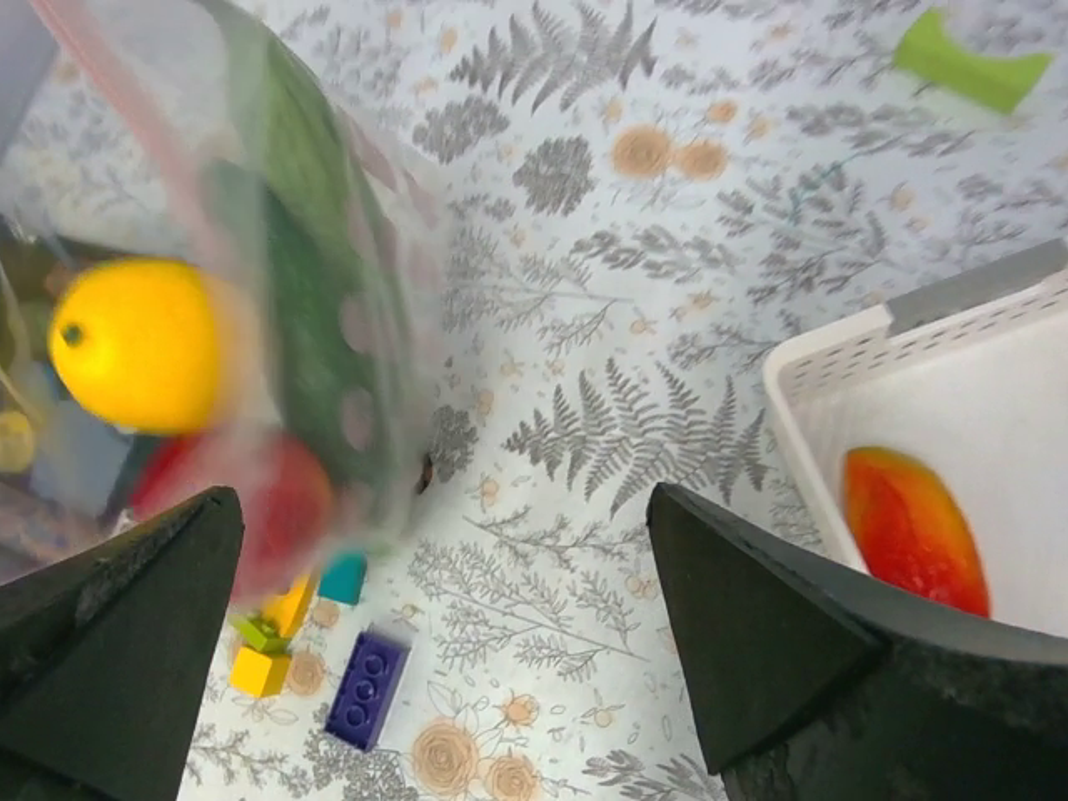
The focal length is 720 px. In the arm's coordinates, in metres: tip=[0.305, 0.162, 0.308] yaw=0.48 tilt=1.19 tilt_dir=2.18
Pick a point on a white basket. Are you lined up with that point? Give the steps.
White basket: at (978, 376)
Spot straight below the gripper: (609, 582)
Error right in the picture ≈ 0.209 m
Error up in the picture ≈ 0.104 m
Picture right, in the arm's axes = (cos(yaw), sin(yaw)) = (cos(0.48), sin(0.48)) = (0.887, 0.462)
Picture up, in the arm's axes = (-sin(yaw), cos(yaw)) = (-0.462, 0.887)
Move = error right · picture right + error up · picture up = 0.209 · (0.887, 0.462) + 0.104 · (-0.462, 0.887) = (0.137, 0.189) m
Goal = tip + move = (0.305, 0.162) + (0.137, 0.189) = (0.442, 0.351) m
Length of the move = √(0.137² + 0.189²) = 0.233 m
Lined up (within 0.02 m)? 0.233 ≥ 0.02, so no
